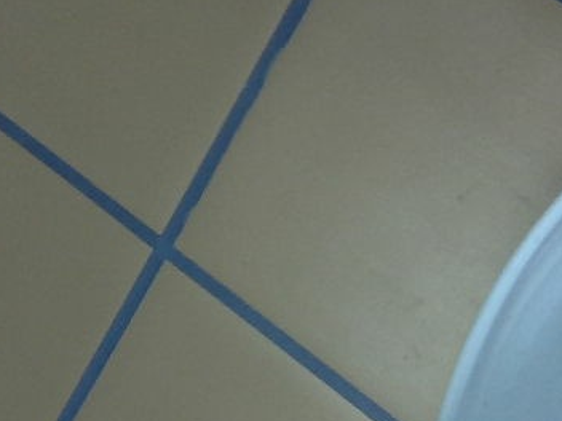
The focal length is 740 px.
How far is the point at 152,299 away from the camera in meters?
0.46

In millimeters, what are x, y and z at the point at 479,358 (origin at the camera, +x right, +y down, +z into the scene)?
(46, 35, 168)

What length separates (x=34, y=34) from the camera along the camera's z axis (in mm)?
468

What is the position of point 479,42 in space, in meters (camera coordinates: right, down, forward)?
(0.098, -0.083, 0.365)

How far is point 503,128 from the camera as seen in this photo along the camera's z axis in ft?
1.19

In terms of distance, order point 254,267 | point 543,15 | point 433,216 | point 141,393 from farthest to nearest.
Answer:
1. point 141,393
2. point 254,267
3. point 433,216
4. point 543,15

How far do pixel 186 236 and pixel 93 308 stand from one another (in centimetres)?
8.2

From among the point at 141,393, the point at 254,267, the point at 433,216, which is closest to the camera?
the point at 433,216

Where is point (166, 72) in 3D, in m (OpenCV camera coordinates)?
(-0.063, -0.077, 0.435)

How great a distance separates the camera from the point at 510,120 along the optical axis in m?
0.36

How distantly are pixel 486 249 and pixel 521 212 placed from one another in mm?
26

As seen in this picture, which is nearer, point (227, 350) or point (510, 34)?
point (510, 34)

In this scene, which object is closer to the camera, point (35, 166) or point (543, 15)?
point (543, 15)

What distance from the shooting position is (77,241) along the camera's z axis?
1.548 ft

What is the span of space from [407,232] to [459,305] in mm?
47

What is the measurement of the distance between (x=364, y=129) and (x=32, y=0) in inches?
8.50

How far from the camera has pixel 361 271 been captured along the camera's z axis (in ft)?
1.31

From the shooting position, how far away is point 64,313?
48.2 centimetres

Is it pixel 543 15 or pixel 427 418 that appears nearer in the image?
pixel 543 15

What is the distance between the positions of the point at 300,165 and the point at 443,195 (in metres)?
0.08

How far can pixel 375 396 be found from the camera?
405 millimetres

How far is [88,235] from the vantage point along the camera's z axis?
468mm

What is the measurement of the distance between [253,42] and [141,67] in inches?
2.78
